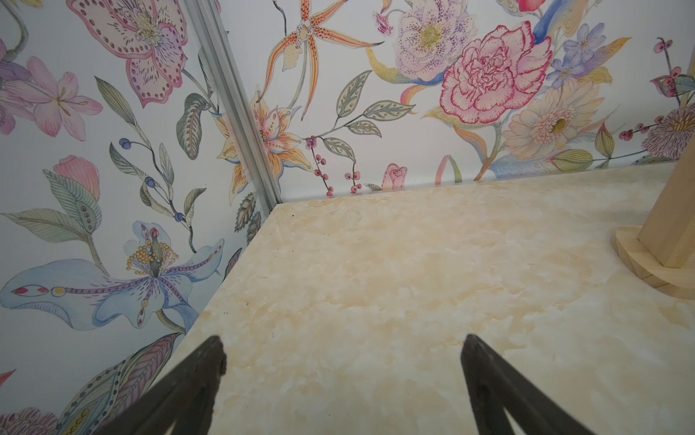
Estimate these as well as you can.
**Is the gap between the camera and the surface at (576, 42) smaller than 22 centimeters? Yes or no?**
no

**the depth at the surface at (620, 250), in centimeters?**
around 25.5 centimeters

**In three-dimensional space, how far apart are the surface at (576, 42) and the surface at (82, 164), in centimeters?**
around 64.7 centimeters

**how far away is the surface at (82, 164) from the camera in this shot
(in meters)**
around 0.255 meters

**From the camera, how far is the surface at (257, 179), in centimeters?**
around 52.9 centimeters

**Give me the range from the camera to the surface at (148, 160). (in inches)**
around 12.7 inches

